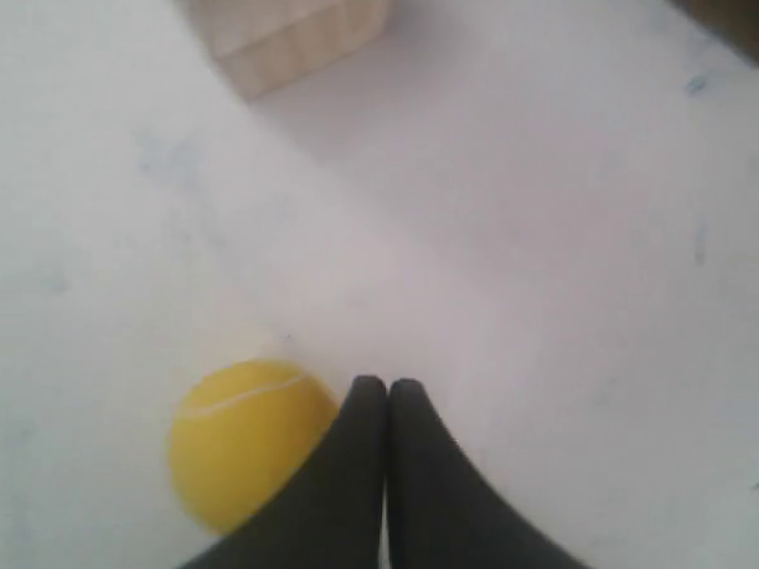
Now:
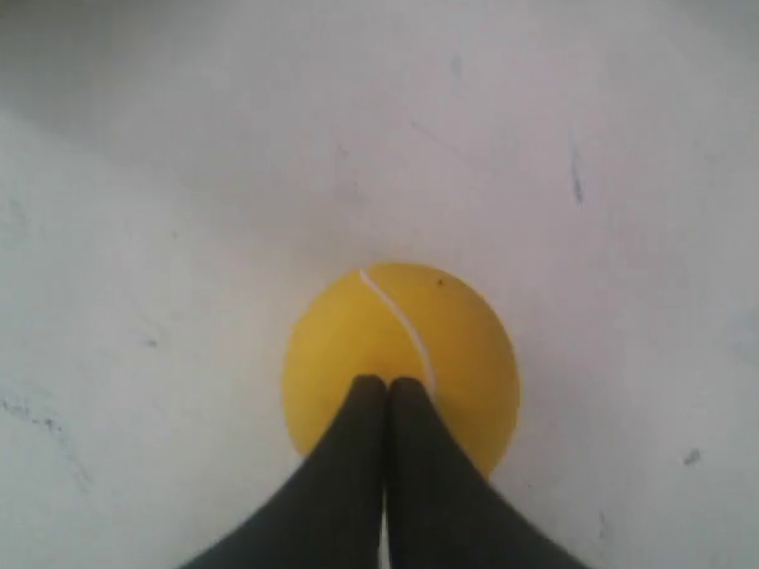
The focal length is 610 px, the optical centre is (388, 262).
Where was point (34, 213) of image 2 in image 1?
[306, 216]
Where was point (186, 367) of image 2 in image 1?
[380, 339]
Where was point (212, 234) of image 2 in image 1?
[415, 251]
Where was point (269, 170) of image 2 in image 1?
[463, 211]
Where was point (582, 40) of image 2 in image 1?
[740, 144]
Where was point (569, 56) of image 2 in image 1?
[725, 156]
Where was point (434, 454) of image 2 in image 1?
on the gripper
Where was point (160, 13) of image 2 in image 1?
[412, 89]
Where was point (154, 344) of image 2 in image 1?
[362, 318]
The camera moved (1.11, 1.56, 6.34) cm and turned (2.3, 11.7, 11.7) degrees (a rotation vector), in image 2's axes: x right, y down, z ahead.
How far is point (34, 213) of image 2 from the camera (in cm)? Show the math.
Same point in image 1: (306, 216)
Lens distortion: small
Corrected for the turn = (306, 216) rotated by (-2.3, -11.7, -11.7) degrees = (169, 270)
Shift in x = 169 - 34 = 135 px
Pixels from centre = 169 - 388 = -219 px
Depth = (focal length * move right - pixels from centre * move ahead) / shift = (610 * 1.11 - (-219) * 6.34) / 135 = (677.1 - (-1388.46)) / 135 = 2065.56 / 135 = 15.3 cm
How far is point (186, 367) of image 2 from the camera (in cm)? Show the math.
Same point in image 1: (380, 339)
Lens distortion: small
Corrected for the turn = (380, 339) rotated by (-2.3, -11.7, -11.7) degrees = (273, 379)
Shift in x = 273 - 186 = 87 px
Pixels from centre = 273 - 388 = -115 px
Depth = (focal length * move right - pixels from centre * move ahead) / shift = (610 * 1.11 - (-115) * 6.34) / 87 = (677.1 - (-729.1)) / 87 = 1406.2 / 87 = 16.2 cm
